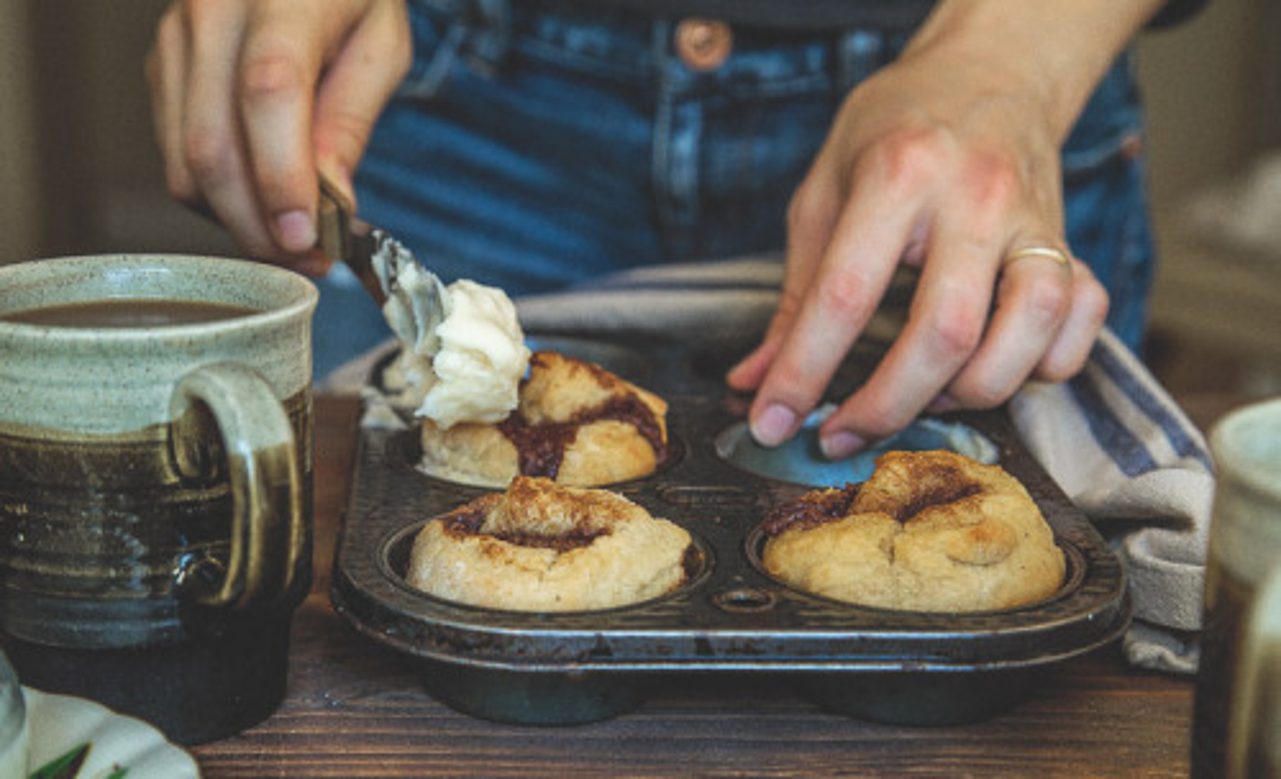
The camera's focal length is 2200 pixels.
- hey which is further back, the muffin tin at x=723, y=582 or the mug handle at x=249, y=483
- The muffin tin
- Less than 30 centimeters from the camera: is that where the baked pastry at x=918, y=539 is? Reply YES or NO.
- NO
- How far from the camera would you say the surface at x=562, y=631 is?
- 54.7 centimeters
- camera to the surface at x=623, y=575 distance pls
- 57.3 centimeters
- How far into the scene is the surface at x=267, y=580, counting from the camera?
- 50.9 centimeters
- What's the depth to the surface at x=941, y=196?
- 70.0 centimeters
- What is the direct line distance between the baked pastry at x=918, y=539 and the muffin tin at x=723, y=582?
- 5.3 centimeters
- Estimate how far the surface at x=562, y=631 lies from the mug handle at x=249, y=483 in the physical scene.
- 9.2 centimeters
